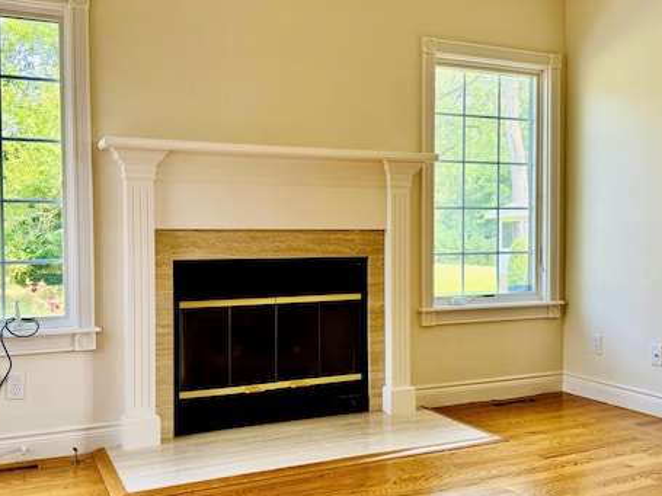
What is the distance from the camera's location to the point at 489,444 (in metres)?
3.24

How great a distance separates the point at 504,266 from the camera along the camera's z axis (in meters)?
4.28

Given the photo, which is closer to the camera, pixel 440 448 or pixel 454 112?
pixel 440 448

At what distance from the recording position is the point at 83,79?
2990mm

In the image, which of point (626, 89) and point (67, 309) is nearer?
point (67, 309)

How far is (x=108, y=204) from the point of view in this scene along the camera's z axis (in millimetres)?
3076

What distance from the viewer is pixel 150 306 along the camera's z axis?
3.08 meters

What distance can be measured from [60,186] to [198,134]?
2.48 ft

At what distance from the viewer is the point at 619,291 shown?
4.05m

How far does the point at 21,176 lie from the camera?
296 cm

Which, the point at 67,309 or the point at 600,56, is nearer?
the point at 67,309

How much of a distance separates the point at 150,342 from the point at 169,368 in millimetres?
184

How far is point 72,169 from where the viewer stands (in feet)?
9.85

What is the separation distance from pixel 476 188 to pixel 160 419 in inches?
96.2

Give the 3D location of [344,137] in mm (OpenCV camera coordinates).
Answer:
(73, -648, 3674)

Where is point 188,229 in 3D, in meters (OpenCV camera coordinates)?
(-0.74, -0.10, 3.19)

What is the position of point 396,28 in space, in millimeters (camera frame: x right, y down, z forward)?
(391, -1327, 3816)

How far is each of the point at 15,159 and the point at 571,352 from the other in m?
3.68

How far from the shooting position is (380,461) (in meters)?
2.94

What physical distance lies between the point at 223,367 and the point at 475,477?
4.53ft

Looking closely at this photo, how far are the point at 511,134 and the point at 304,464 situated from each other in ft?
8.60
